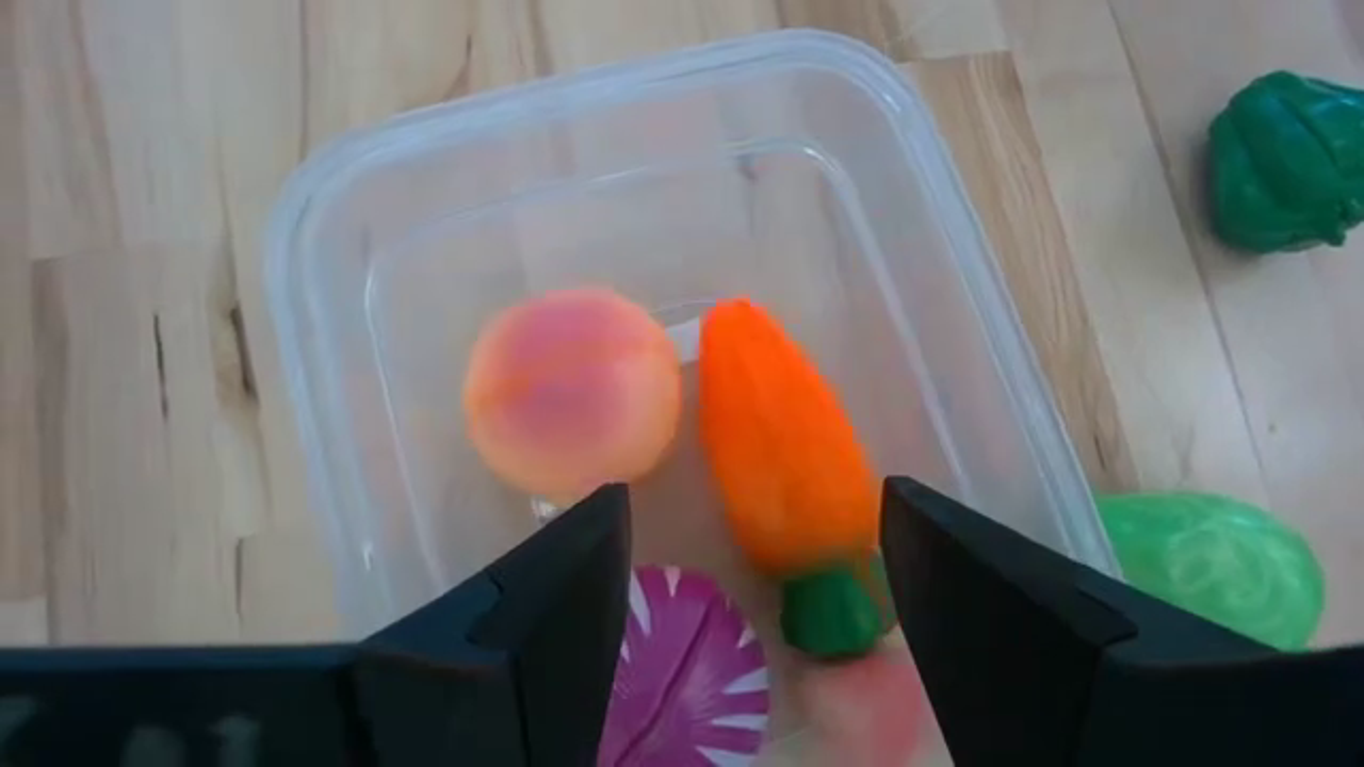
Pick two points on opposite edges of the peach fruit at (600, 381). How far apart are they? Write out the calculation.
Physical size ≈ 5.3 cm
Endpoints: (465, 431), (677, 353)
Size in pixels = √((677 − 465)² + (431 − 353)²) = 226 px
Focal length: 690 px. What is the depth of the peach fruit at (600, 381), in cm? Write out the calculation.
Distance = focal length × physical size / size in pixels = 690 × 5.3 / 226 = 16.2 cm
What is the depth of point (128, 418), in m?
0.186
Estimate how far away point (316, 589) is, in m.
0.184
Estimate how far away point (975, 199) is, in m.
0.228
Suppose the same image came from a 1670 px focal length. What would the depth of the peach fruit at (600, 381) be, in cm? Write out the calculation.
Distance = focal length × physical size / size in pixels = 1670 × 5.3 / 226 = 39.2 cm
